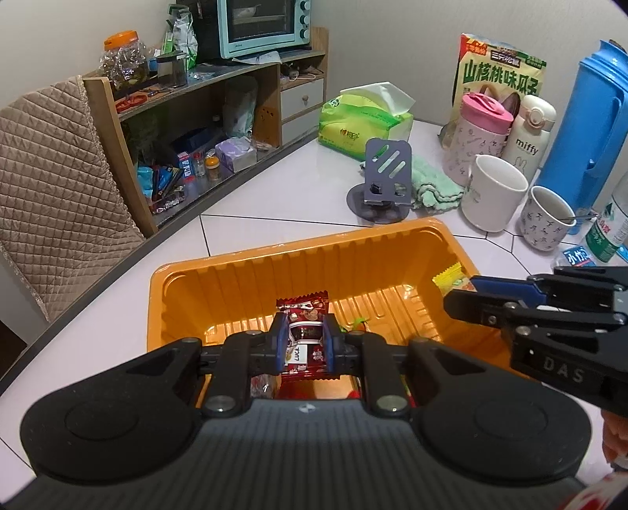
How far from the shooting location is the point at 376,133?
16.52 inches

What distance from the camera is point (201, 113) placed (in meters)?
1.093

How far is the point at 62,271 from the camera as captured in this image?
26.62 inches

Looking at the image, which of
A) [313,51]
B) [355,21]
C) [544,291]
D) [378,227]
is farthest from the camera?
[313,51]

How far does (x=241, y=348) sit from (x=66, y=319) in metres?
0.309

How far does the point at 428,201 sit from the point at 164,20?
1090 millimetres

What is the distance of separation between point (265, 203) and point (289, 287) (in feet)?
0.549

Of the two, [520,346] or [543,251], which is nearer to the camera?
[520,346]

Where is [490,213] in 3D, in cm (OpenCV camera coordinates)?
(24.6, -4.6, 33.3)

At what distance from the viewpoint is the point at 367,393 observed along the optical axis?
6.6 cm

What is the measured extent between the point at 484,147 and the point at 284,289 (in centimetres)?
37.1

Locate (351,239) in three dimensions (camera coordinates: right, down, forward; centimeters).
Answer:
(3.9, -0.7, 25.2)

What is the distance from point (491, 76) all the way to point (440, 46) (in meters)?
0.575

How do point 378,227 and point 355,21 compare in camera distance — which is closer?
point 378,227

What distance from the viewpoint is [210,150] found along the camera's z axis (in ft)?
3.334

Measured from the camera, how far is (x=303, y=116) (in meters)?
1.120

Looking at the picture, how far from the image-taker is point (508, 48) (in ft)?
1.107

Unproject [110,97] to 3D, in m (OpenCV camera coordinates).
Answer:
(-0.445, -0.341, 0.490)

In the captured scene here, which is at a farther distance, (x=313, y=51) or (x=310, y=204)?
(x=313, y=51)

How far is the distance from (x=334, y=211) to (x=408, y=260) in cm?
13.5

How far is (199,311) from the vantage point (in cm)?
24.9

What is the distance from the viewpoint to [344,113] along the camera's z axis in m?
0.448

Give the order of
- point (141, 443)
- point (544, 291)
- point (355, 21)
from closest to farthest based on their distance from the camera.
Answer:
1. point (141, 443)
2. point (544, 291)
3. point (355, 21)
